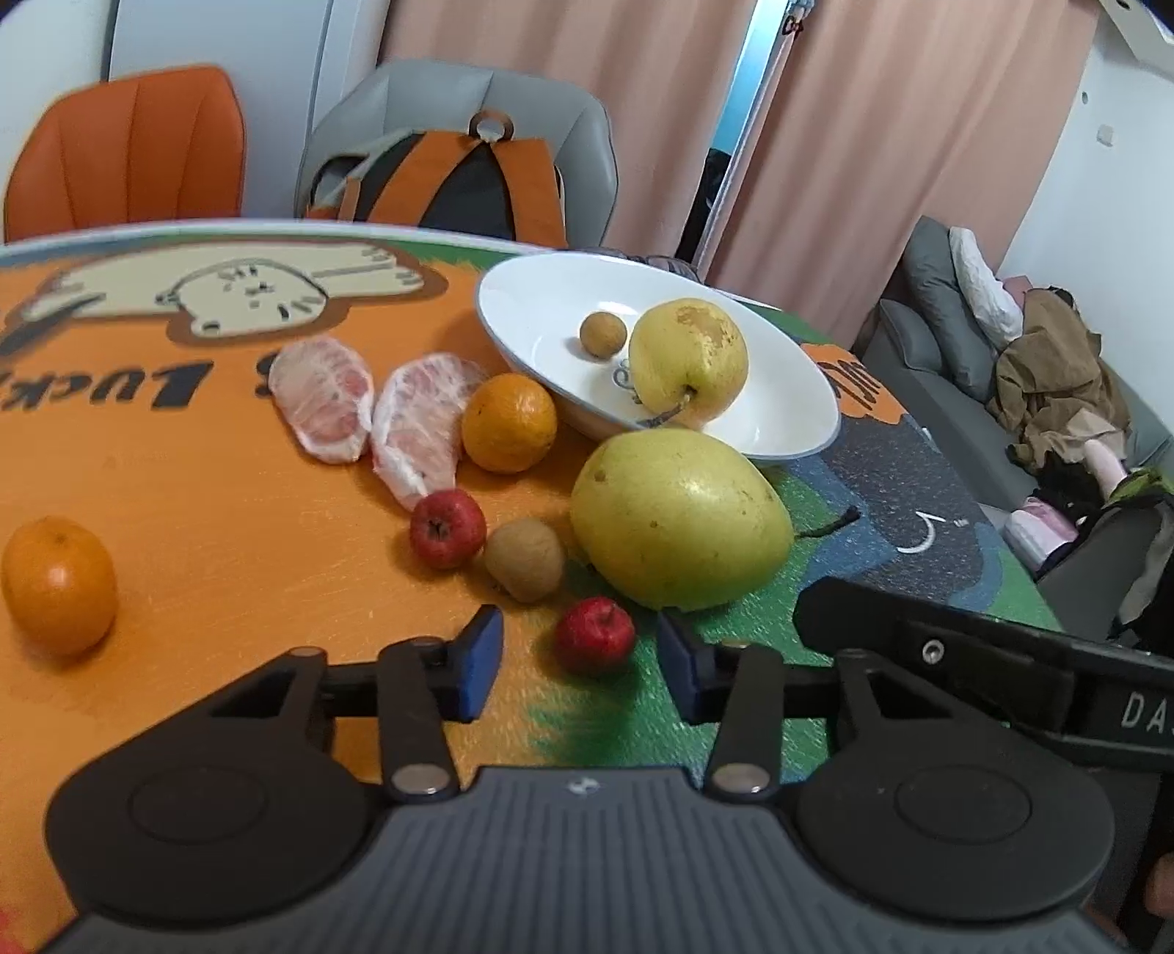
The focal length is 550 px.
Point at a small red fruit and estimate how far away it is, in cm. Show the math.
Position in the image: (595, 635)
Endpoints: (553, 635), (636, 635)
Apparent size = 636 - 553 = 83 px
Real size ≈ 2.5 cm
Distance from the camera = focal length × real size / apparent size = 550 × 2.5 / 83 = 16.6 cm
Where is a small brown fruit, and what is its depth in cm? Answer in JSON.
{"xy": [604, 333], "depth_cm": 29.5}
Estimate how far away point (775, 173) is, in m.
1.370
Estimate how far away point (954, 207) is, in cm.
153.6
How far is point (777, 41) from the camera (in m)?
1.074
